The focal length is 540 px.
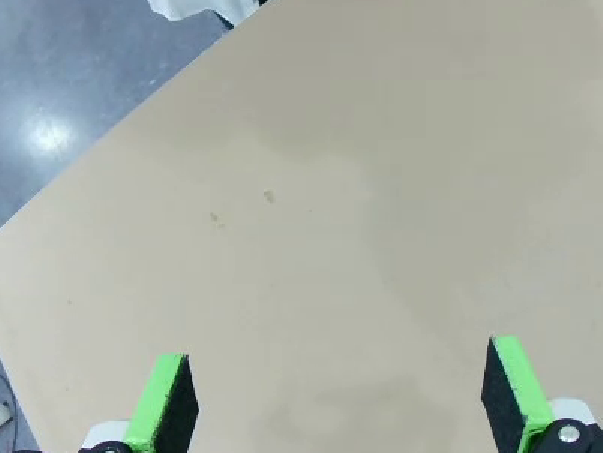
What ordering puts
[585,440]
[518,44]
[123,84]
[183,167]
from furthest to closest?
[123,84], [183,167], [518,44], [585,440]

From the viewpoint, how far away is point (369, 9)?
1.677 feet

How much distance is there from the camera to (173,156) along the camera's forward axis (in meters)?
0.538

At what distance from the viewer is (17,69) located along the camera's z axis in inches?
72.71

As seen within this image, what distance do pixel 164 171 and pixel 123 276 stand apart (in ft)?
0.376

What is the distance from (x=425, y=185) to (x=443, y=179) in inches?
0.65

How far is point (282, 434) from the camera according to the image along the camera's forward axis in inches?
17.75

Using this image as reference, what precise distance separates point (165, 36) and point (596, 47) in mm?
1492

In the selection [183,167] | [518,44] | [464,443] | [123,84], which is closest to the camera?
[464,443]

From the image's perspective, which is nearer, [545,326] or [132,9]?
[545,326]

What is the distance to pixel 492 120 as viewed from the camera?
0.455 meters

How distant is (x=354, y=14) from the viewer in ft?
1.687

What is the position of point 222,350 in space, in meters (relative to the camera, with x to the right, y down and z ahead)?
(-0.071, 0.113, 0.481)

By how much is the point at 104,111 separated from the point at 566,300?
158.6 cm

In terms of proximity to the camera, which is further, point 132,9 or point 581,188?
point 132,9

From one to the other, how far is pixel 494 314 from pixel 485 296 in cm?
1.7

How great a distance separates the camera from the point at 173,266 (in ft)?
1.679

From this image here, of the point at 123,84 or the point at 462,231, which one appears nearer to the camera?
the point at 462,231

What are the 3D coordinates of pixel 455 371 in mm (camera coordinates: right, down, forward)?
(126, 119, 422)

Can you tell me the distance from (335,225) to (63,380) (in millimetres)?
328

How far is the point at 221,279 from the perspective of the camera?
1.627 ft

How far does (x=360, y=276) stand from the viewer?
0.461 m

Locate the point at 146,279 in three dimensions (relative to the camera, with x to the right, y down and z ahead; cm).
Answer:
(-15.2, 5.4, 51.8)
